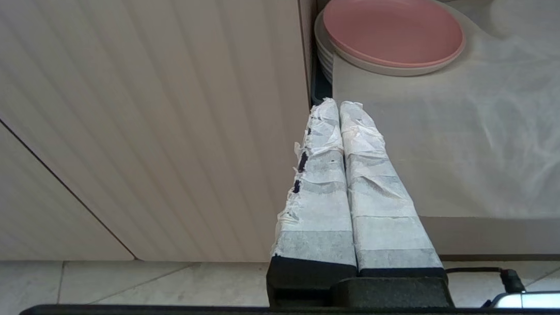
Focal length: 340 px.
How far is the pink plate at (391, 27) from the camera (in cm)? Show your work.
True size ≈ 19.1 cm
Endpoints: (323, 20), (463, 36)
Size in pixels = √((463 - 323)² + (36 - 20)²) = 141 px
Distance = focal length × true size / size in pixels = 340 × 19.1 / 141 = 46.1 cm
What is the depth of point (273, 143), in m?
0.420
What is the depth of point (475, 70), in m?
0.431
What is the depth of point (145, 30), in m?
0.315
